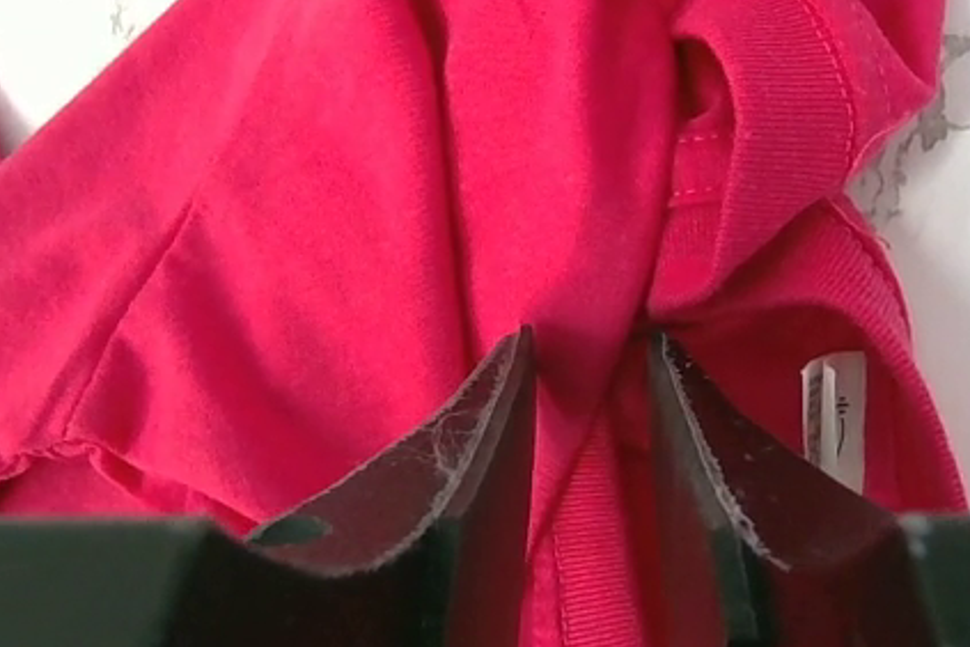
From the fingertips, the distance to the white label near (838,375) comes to 4.0 centimetres.
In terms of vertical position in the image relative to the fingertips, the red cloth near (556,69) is further up.
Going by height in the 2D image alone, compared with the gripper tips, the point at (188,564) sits lower.
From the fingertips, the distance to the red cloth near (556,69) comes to 4.8 centimetres.
